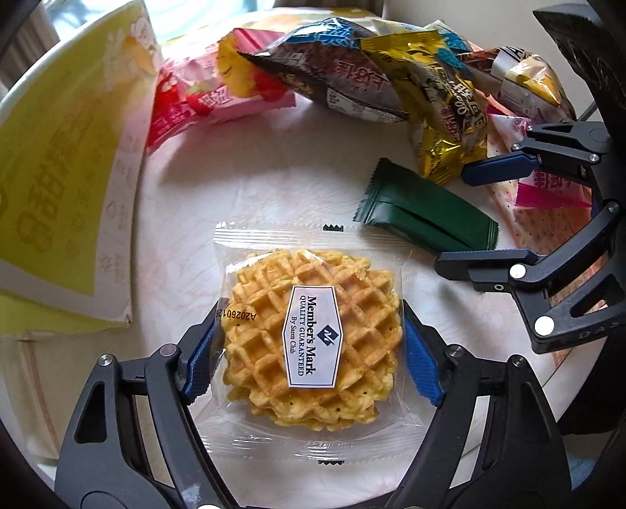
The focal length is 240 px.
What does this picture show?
A black robotic gripper with blue pads holds a clear-wrapped waffle over a pale surface, with colourful snack packets behind it and a second gripper at the right.

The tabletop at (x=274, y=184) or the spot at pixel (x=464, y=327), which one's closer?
Looks like the spot at pixel (x=464, y=327).

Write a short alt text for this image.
Robot gripper grasping a packaged Member's Mark waffle near assorted wrapped snacks.

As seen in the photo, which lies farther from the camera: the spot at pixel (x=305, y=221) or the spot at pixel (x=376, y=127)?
The spot at pixel (x=376, y=127) sits farther back.

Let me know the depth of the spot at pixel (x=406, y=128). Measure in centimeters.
Close to 16.0 cm.

